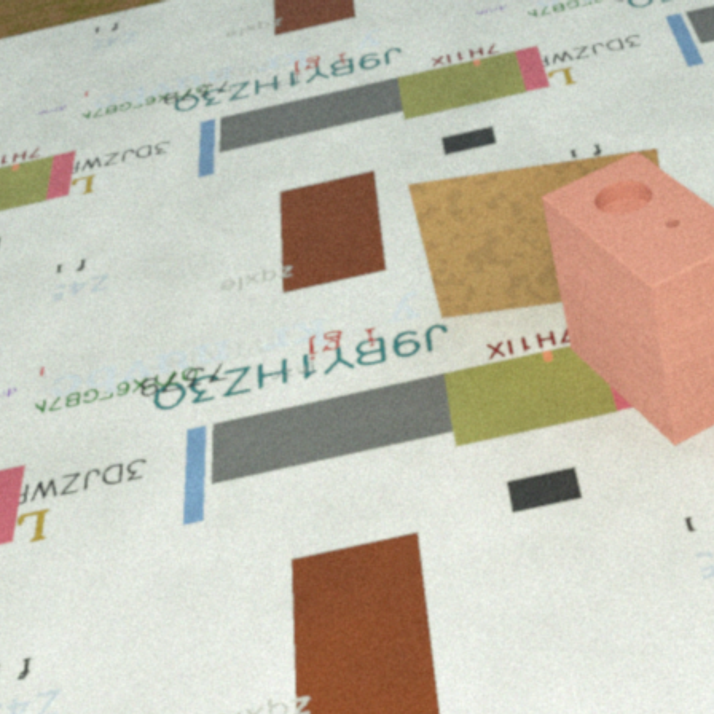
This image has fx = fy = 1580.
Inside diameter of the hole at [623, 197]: 0.018m
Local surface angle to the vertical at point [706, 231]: 90°
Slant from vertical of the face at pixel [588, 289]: 0°
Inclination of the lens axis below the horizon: 37°
